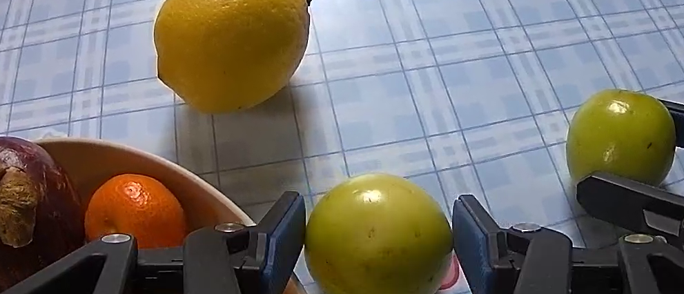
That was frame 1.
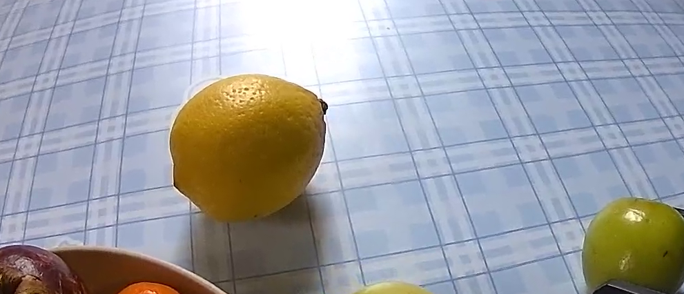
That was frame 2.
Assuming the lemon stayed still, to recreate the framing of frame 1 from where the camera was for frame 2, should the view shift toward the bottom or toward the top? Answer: toward the bottom
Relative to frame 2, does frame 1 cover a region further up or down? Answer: down
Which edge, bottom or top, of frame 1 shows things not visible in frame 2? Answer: bottom
